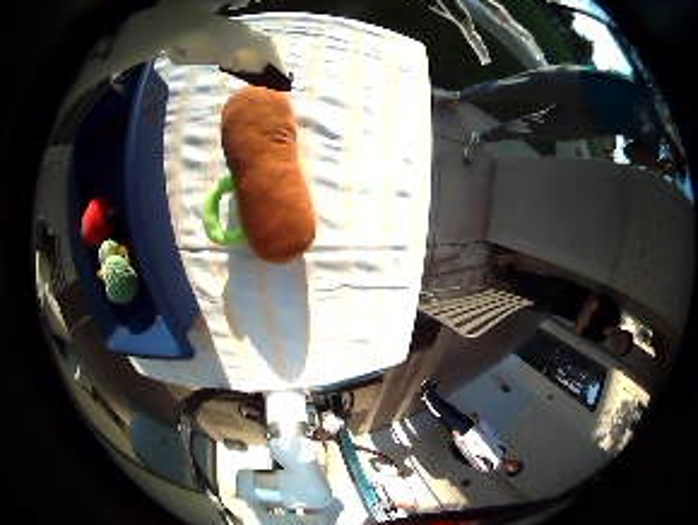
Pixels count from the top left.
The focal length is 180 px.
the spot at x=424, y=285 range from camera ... 138 centimetres
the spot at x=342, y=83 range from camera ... 18 centimetres
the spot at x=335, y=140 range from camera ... 22 centimetres
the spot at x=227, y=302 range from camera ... 25 centimetres
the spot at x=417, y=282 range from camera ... 34 centimetres
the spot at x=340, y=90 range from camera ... 19 centimetres
